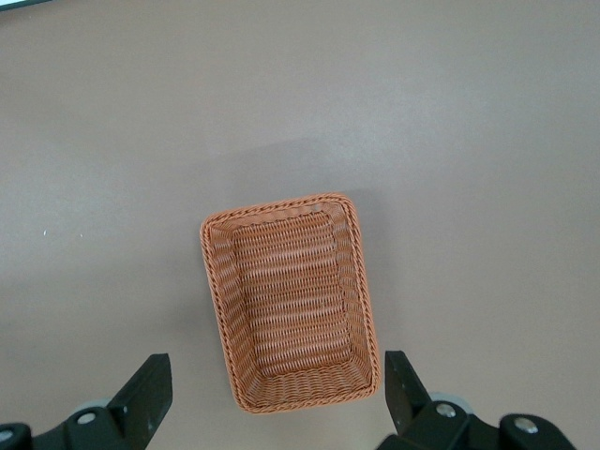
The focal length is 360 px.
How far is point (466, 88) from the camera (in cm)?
57.6
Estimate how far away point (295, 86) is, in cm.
58.4
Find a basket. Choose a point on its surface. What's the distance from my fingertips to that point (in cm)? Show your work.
Where the fingertips would meet: pixel (278, 358), depth ≈ 16.4 cm
Basket: pixel (284, 262), depth ≈ 62.2 cm
Forward = object depth − fingertip depth = 62.2 − 16.4 = 45.8 cm
Right of the fingertips ≈ -1.9 cm
Down from the fingertips ≈ 0.1 cm
Distance = √(forward² + right² + down²) = √(45.8² + (-1.9)² + 0.1²) = 45.8 cm
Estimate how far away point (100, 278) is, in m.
0.637
